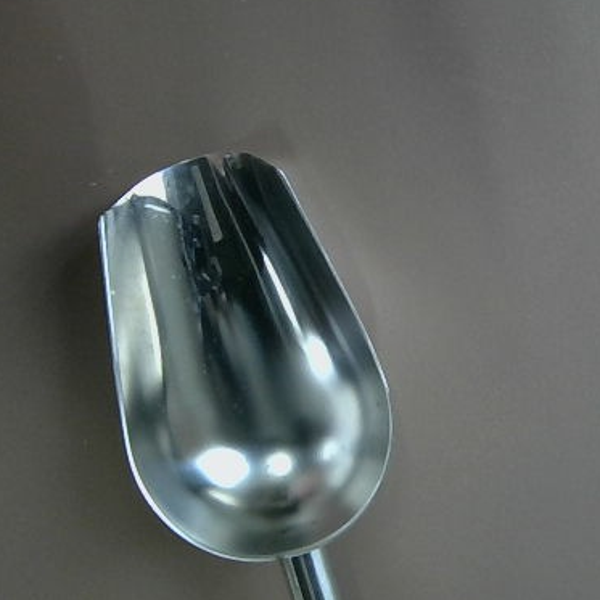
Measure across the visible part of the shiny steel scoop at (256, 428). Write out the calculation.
Actual span: about 9.7 cm
Endpoints: (127, 449), (389, 408)
Span in the image = sqrt((389 - 127)^2 + (449 - 408)^2) = 265 px
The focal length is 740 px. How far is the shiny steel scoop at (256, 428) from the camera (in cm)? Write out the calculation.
Distance from the camera = focal length * actual span / span in the image = 740 * 9.7 / 265 = 27.1 cm
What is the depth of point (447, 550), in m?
0.323
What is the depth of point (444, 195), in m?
0.287
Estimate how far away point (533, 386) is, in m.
0.305
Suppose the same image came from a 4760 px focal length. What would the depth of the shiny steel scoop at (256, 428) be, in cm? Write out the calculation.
Distance from the camera = focal length * actual span / span in the image = 4760 * 9.7 / 265 = 174.2 cm
